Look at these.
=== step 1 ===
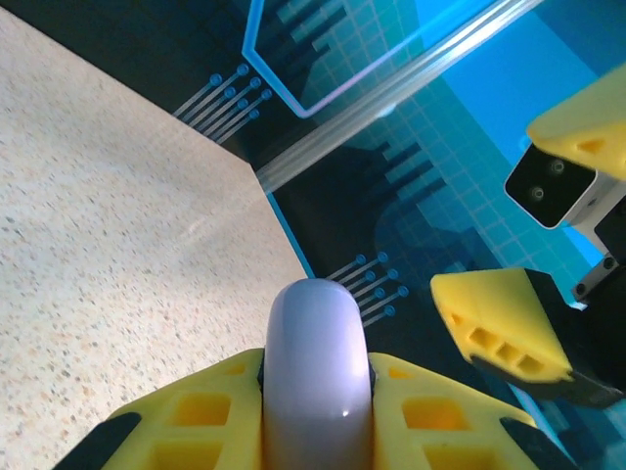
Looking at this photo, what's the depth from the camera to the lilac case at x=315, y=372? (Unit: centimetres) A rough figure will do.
Approx. 6 centimetres.
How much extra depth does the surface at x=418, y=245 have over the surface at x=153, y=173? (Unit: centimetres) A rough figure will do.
Approx. 28 centimetres.
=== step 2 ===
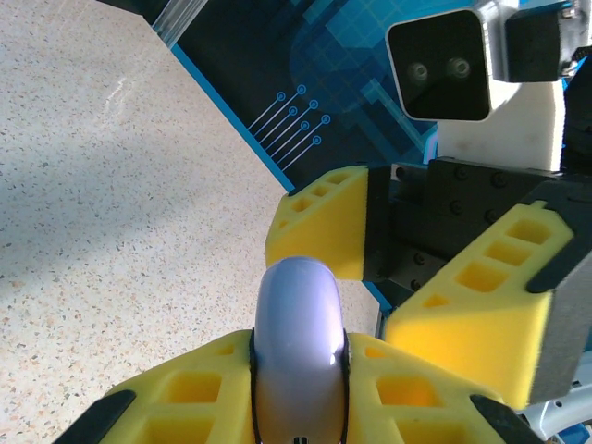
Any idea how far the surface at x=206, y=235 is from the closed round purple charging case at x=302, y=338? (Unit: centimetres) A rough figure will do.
Approx. 37 centimetres.
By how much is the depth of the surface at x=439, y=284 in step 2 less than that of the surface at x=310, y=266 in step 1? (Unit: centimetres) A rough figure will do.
68 centimetres.
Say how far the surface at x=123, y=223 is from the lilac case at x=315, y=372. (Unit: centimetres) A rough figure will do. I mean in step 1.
Approx. 32 centimetres.
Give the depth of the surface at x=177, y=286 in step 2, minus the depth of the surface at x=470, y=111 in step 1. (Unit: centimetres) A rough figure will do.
-36 centimetres.
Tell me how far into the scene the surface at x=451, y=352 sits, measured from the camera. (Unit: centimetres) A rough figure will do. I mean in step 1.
Approx. 65 centimetres.
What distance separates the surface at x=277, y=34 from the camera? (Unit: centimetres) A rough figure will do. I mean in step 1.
Approx. 54 centimetres.
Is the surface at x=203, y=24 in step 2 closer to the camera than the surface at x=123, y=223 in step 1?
No.
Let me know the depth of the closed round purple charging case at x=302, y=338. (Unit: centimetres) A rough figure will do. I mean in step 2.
Approx. 7 centimetres.
